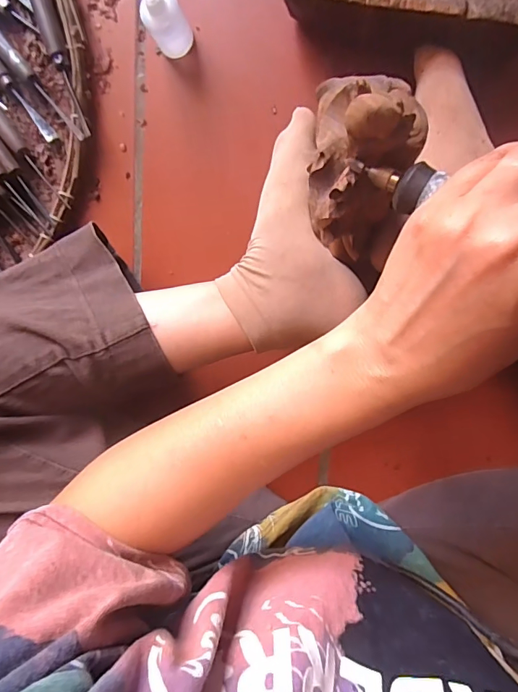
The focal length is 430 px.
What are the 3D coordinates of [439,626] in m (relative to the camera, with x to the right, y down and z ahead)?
(0.102, 0.158, 0.247)

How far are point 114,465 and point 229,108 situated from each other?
14.59 inches

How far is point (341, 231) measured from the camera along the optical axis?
0.890ft

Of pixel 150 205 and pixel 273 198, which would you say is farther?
pixel 150 205

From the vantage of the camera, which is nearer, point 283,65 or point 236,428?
point 236,428

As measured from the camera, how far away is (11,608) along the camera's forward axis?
0.580 feet

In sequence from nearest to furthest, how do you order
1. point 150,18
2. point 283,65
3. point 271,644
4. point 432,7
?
point 271,644
point 432,7
point 150,18
point 283,65

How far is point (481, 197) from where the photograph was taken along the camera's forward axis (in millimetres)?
166

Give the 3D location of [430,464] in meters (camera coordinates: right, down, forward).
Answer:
(0.183, 0.126, 0.467)

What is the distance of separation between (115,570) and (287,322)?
0.21 meters

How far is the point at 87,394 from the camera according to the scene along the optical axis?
0.37 m

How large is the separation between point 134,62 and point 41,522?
0.44 metres

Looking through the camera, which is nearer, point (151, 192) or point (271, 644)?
point (271, 644)

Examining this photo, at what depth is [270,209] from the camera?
1.207 feet

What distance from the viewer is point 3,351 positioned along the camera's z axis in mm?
343

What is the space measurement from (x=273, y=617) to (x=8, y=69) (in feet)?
1.80

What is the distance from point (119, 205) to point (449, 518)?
1.451ft

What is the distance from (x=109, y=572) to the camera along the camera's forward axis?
213mm

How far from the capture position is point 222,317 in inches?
13.90

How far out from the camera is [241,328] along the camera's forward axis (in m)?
0.35

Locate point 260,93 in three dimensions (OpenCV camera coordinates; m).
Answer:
(0.001, -0.253, 0.435)

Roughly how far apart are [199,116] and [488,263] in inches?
15.09

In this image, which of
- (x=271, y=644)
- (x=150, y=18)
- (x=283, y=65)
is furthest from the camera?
(x=283, y=65)
